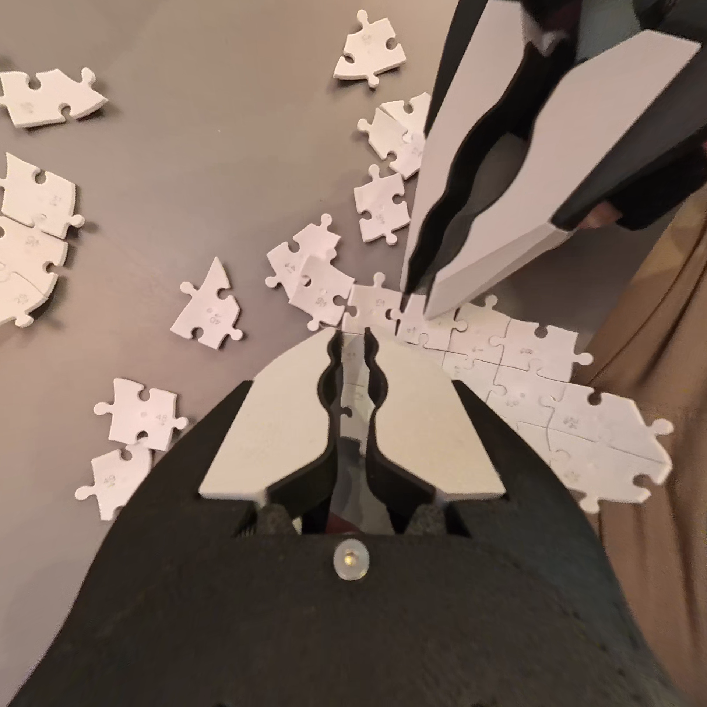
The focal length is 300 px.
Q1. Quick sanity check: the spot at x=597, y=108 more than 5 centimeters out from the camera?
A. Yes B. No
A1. A.

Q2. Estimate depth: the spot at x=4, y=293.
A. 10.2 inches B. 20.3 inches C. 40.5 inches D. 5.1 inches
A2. D.

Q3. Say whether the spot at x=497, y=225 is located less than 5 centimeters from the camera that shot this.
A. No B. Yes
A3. A.

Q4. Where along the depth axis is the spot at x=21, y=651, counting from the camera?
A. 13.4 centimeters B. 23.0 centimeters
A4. A.

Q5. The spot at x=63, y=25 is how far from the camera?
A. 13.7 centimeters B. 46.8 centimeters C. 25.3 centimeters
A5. A.

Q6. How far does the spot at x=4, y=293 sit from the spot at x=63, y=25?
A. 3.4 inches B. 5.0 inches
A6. B.

